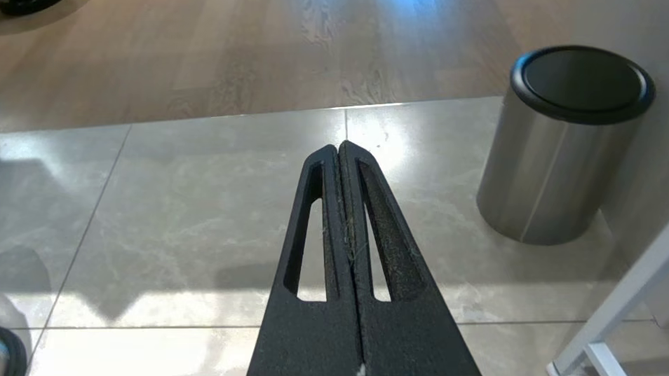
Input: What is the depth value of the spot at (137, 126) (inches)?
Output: 45.6 in
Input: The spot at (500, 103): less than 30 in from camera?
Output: no
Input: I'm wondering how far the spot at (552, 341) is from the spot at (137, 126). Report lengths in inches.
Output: 41.3 in
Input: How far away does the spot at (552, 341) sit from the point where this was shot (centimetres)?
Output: 74.7 cm
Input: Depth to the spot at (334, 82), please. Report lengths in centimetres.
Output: 121.9 cm
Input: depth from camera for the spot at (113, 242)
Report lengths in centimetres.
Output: 92.7 cm
